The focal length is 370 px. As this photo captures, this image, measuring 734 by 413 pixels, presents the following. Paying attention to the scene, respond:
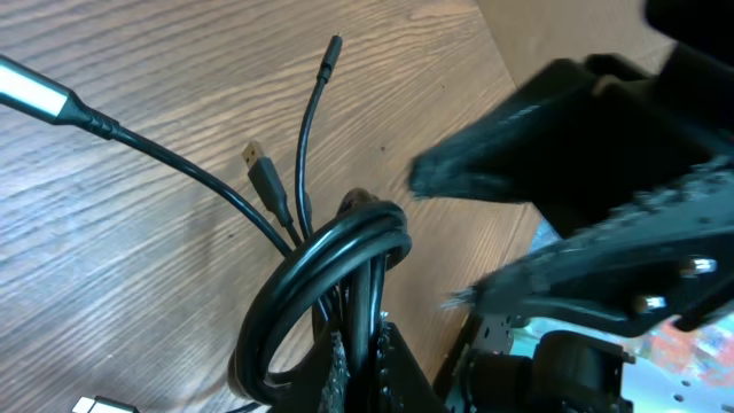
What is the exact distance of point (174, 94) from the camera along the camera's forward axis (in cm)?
28.3

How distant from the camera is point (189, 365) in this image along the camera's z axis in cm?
25.2

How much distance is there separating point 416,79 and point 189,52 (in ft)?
1.000

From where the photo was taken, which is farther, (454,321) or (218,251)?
(454,321)

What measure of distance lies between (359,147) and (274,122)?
10.3 cm

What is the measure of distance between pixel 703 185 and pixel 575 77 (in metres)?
0.059

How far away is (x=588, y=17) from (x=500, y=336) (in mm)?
560

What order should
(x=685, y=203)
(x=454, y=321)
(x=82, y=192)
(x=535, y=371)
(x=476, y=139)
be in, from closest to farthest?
(x=685, y=203), (x=476, y=139), (x=82, y=192), (x=535, y=371), (x=454, y=321)

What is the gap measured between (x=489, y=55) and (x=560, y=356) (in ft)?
1.823

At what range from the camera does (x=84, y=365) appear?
215mm

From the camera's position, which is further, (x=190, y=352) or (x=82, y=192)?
(x=190, y=352)

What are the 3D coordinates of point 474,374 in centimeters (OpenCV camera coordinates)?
(11.2, 17.7, 39.2)

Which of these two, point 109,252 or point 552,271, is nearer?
point 552,271

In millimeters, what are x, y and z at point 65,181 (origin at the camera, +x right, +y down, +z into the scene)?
(-186, -15, 227)

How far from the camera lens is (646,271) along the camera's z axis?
0.119m

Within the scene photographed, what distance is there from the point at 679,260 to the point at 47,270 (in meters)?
0.297

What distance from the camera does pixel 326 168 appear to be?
370 millimetres

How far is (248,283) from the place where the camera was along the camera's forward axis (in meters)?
0.292

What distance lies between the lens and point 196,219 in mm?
275

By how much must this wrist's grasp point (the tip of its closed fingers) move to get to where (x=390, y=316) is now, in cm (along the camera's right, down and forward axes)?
(2.4, 7.9, 29.1)

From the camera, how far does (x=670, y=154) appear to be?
0.123m

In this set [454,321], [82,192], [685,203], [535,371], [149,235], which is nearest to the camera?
[685,203]

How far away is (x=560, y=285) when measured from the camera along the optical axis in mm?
121

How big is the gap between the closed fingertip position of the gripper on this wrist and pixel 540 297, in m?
0.060

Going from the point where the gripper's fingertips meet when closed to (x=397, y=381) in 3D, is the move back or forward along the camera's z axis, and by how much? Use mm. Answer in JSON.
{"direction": "back", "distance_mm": 32}

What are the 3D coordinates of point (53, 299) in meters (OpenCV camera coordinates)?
(-0.181, 0.053, 0.212)

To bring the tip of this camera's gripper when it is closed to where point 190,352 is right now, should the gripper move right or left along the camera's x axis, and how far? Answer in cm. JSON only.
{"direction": "left", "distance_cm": 12.1}
